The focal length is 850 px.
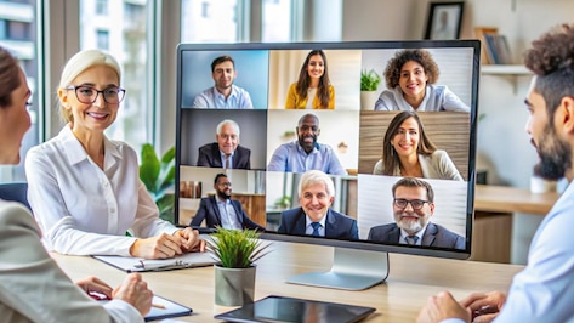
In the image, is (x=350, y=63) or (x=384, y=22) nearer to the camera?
(x=350, y=63)

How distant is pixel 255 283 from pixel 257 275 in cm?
13

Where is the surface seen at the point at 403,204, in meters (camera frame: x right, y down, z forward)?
(0.25, 0.09, 1.82)

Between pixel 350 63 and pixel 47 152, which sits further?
pixel 47 152

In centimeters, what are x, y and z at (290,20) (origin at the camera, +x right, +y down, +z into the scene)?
(2, -82, 492)

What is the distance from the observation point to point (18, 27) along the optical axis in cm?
297

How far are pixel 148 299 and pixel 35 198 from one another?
80cm

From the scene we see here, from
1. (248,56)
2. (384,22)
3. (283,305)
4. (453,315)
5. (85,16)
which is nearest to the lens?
(453,315)

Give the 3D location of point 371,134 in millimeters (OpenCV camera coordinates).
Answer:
(183, -59, 1832)

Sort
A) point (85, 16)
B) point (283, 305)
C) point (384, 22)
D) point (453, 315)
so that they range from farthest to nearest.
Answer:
point (384, 22) → point (85, 16) → point (283, 305) → point (453, 315)

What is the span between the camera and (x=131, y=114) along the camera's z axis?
3.63 m

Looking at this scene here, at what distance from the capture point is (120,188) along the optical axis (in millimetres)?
2387

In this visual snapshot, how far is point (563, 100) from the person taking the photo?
133cm

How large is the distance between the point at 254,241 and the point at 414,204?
352mm

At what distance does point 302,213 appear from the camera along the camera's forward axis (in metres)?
1.93

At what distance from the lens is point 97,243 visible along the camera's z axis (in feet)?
7.10

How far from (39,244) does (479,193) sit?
3.64 metres

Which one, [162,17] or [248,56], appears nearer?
[248,56]

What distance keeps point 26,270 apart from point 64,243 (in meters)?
0.91

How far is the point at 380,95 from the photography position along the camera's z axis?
181 centimetres

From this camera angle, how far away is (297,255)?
2.27 meters

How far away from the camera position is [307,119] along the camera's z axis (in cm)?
189

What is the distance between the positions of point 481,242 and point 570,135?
122 inches
